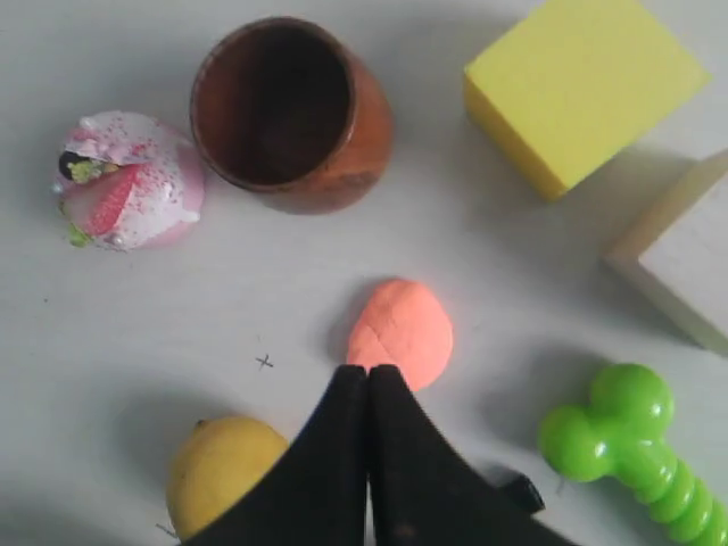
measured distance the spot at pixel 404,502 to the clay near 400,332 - 19.2 centimeters
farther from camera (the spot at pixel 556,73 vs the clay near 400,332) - The clay near 400,332
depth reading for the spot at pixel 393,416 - 9.2 centimeters
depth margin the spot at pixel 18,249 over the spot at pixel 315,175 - 12.1 centimeters
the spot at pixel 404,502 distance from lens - 6.9 centimeters
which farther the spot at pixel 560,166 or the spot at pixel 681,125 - The spot at pixel 681,125
